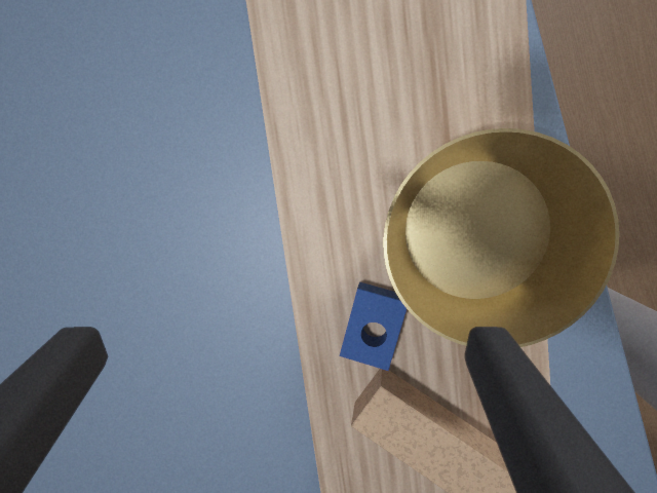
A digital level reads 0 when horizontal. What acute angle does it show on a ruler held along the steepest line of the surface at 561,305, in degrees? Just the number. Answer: 78
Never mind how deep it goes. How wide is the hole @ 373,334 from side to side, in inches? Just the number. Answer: 0.8
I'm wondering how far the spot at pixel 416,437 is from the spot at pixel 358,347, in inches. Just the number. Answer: 3.2
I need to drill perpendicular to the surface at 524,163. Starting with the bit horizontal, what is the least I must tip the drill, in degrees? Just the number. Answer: 14
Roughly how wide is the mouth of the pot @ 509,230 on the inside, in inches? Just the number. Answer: 5.4
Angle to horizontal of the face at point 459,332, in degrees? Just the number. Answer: 80
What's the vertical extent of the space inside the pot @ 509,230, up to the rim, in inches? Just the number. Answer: 2.5
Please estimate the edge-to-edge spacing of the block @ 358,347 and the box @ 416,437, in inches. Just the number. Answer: 0.3
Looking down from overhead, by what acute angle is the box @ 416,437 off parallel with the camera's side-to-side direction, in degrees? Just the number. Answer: 32
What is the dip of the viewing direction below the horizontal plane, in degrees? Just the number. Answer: 77
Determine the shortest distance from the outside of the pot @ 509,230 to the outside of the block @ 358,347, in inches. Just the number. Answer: 0.5
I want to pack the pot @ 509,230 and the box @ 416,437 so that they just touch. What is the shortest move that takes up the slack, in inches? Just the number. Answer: 2.8
